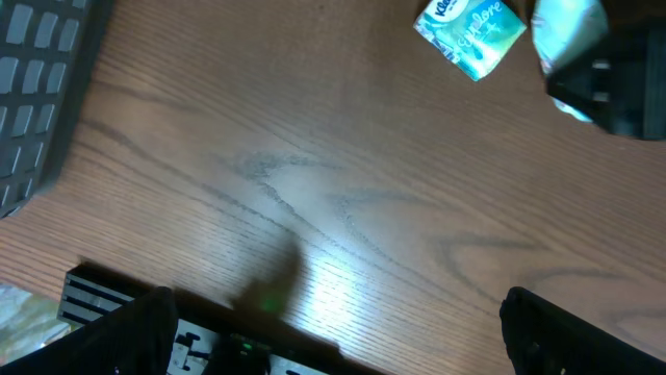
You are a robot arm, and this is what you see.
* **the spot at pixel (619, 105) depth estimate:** 19.9 cm
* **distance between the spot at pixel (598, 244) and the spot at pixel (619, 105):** 19.7 cm
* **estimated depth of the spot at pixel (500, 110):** 31.3 cm
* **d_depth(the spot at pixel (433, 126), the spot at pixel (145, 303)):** 23.4 cm
